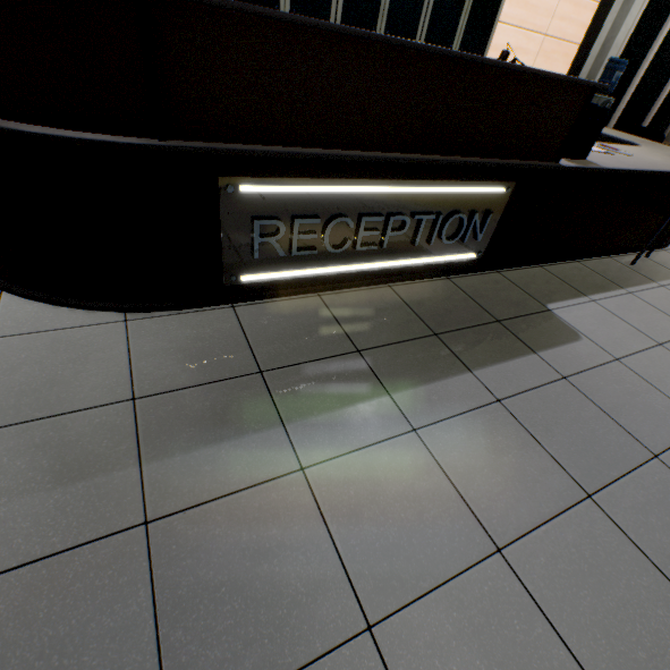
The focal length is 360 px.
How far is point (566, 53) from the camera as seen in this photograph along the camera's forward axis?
5.86 metres

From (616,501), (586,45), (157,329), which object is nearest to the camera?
(616,501)

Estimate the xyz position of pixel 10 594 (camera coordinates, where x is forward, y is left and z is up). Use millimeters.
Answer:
(909, 815, -654)

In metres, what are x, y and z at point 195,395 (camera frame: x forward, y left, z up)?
(1.46, 0.56, -0.24)

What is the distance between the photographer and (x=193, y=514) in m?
1.12

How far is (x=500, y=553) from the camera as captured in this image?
3.80 ft

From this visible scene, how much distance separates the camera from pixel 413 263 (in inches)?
92.5

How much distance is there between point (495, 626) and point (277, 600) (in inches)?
24.6

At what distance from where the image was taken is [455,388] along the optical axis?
1724 mm

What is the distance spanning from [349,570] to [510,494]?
2.23 ft

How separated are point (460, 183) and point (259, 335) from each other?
1.43m

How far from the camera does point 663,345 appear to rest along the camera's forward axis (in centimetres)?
233

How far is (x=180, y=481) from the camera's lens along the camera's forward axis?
1191 mm

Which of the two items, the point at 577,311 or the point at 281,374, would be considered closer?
the point at 281,374

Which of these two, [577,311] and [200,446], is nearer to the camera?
[200,446]

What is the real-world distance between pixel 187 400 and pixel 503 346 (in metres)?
1.67

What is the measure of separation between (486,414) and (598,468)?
1.57 feet

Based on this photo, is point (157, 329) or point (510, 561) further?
point (157, 329)

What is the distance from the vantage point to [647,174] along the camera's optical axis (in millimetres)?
2730

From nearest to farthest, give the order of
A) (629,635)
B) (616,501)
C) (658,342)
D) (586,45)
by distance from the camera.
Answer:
(629,635) < (616,501) < (658,342) < (586,45)

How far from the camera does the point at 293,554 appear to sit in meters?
1.07

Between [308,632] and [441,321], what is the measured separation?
1.64 meters

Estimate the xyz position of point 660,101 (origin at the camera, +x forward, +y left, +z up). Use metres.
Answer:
(7.67, -6.87, 4.92)
